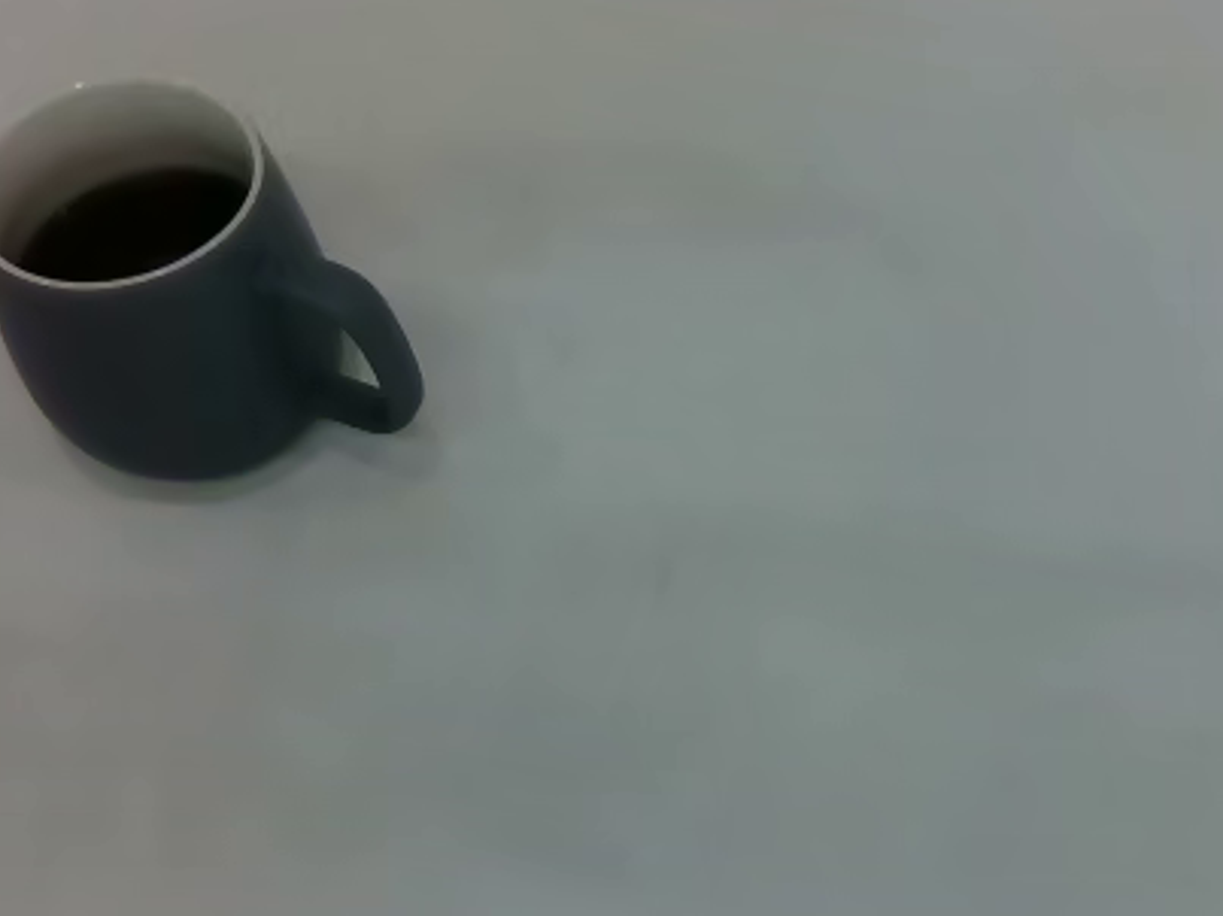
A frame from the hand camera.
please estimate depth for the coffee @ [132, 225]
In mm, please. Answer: 545 mm
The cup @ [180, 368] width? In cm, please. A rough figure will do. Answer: 9 cm
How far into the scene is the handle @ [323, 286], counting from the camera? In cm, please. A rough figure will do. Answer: 52 cm
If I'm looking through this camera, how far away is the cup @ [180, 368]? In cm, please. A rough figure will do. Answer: 52 cm
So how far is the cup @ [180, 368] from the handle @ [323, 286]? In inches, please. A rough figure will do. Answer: 2 in
